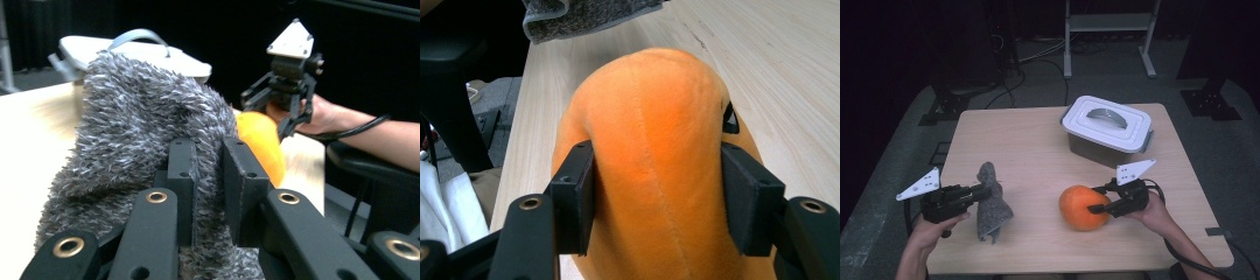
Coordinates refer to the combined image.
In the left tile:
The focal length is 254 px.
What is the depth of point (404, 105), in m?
1.055
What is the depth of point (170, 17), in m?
1.441
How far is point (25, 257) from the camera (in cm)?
23.5
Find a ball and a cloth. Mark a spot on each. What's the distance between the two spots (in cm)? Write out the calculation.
Ball: at (260, 145), depth ≈ 28.2 cm
Cloth: at (136, 140), depth ≈ 10.2 cm
Difference across the image ≈ 10.4 cm
Depth difference = 28.2 − 10.2 = 18.0 cm
Distance = √(difference across the image² + depth difference²) = √(10.4² + 18.0²) = 20.8 cm
